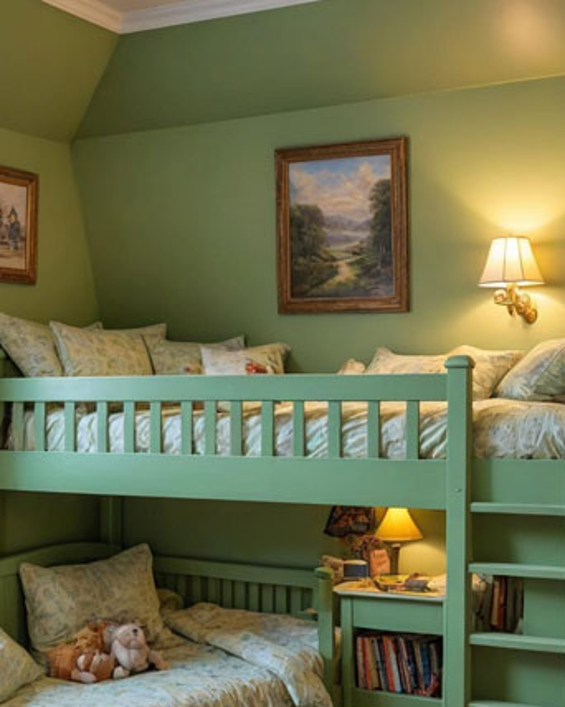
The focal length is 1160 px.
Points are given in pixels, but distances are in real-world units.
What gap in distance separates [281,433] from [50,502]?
1.31m

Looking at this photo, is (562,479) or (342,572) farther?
(342,572)

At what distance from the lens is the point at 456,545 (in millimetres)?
3416

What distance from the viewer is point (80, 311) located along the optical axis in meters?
4.86

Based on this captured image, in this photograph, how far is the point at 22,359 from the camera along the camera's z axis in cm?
422

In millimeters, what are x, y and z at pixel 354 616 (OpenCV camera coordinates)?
(247, 907, 3979)

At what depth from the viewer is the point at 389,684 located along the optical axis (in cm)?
397

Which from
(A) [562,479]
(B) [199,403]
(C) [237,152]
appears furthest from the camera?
(C) [237,152]

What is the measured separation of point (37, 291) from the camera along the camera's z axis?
459cm

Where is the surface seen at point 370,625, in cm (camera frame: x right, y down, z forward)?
(30, 93, 394)

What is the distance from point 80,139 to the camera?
4.83 m

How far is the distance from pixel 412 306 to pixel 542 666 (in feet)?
4.77

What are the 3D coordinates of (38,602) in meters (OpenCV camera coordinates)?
(-0.87, 0.89, 4.13)

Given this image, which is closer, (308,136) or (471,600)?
(471,600)

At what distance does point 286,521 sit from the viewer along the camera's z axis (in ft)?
15.0

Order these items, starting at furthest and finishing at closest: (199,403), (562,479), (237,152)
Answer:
(237,152) > (199,403) > (562,479)

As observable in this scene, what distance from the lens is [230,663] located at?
3.94m

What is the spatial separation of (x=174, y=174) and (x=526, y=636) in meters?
2.38

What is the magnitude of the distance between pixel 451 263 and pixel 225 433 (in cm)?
111

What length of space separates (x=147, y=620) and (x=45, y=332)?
114cm

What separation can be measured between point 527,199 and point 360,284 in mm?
704

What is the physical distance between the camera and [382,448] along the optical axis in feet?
11.5

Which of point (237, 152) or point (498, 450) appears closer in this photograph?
point (498, 450)
